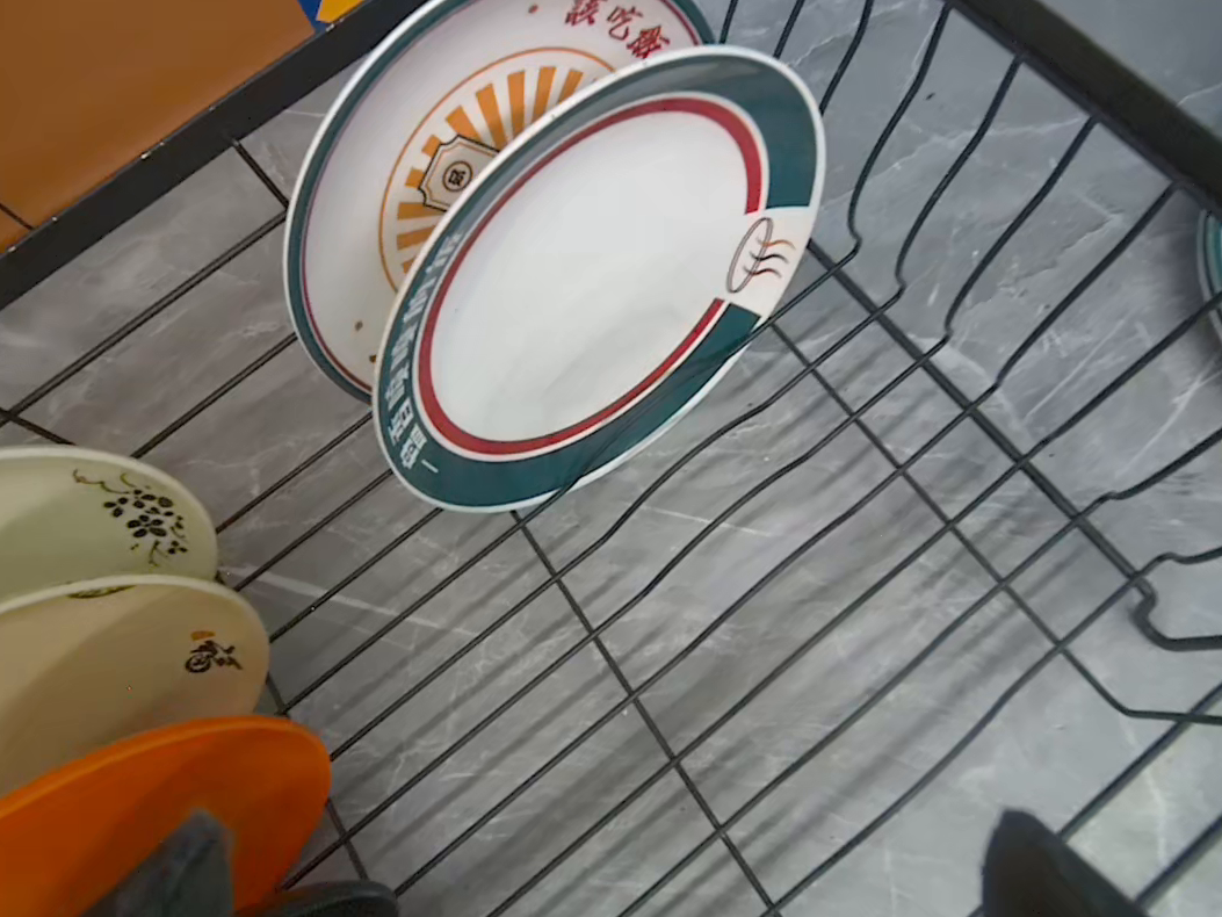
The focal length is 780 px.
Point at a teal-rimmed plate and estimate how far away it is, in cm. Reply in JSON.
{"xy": [601, 276], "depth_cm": 27.4}
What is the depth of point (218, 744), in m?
0.236
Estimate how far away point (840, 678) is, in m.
0.306
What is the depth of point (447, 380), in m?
0.254
